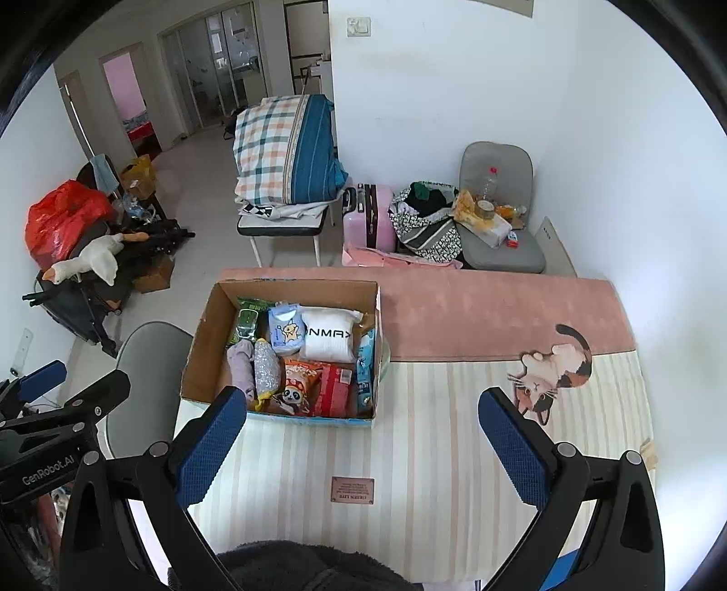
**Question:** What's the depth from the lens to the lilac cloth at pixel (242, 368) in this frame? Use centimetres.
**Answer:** The z-distance from the camera to the lilac cloth at pixel (242, 368) is 48.2 cm.

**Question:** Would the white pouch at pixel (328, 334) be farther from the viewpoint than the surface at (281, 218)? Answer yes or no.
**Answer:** No

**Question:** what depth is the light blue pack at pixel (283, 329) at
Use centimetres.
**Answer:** The light blue pack at pixel (283, 329) sits 54.9 cm from the camera.

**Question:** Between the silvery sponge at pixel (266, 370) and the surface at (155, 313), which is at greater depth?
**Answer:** Out of the silvery sponge at pixel (266, 370) and the surface at (155, 313), the one further from the camera is the surface at (155, 313).

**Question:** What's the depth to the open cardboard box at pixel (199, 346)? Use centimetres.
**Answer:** The range from the camera to the open cardboard box at pixel (199, 346) is 46.1 cm.

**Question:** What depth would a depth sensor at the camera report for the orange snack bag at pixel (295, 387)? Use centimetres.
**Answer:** In camera coordinates, the orange snack bag at pixel (295, 387) has a depth of 47.0 cm.

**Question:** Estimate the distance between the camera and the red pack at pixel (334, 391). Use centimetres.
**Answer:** The red pack at pixel (334, 391) lies at roughly 46.7 cm from the camera.

